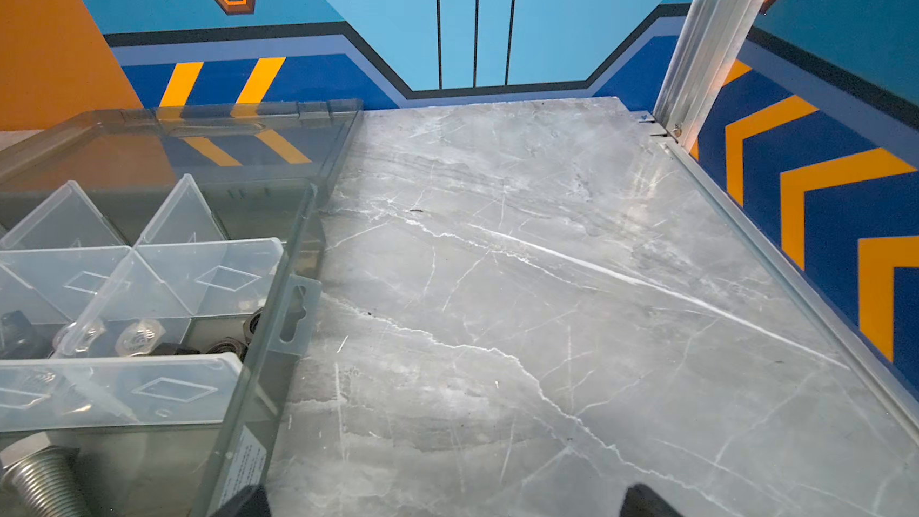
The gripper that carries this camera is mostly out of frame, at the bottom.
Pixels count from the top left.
[request] Where's the shiny silver screw seen at (35, 460) relative to the claw, left or right? Return JSON.
[reply] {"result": "left"}
[request] How far must the end effector move forward until its tips are level with the shiny silver screw seen at (35, 460)? Measure in m. Return JSON.
[reply] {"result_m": 0.049}
